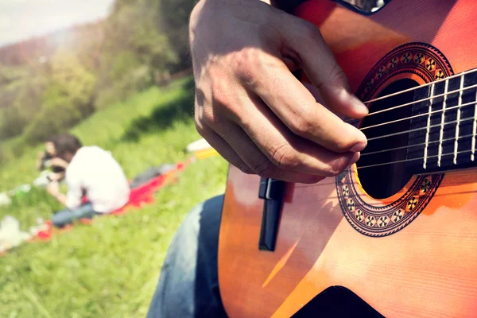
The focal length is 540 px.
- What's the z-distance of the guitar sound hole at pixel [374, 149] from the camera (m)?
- 0.390 m or so.
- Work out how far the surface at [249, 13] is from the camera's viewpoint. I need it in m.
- The surface at [249, 13] sits about 0.369 m away.
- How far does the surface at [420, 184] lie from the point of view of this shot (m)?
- Looks like 0.341 m.
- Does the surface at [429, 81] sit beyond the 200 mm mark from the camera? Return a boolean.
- True
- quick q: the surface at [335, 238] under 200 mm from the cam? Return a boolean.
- False
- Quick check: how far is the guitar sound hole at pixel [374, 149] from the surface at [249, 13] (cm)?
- Straight line: 13.0 cm.
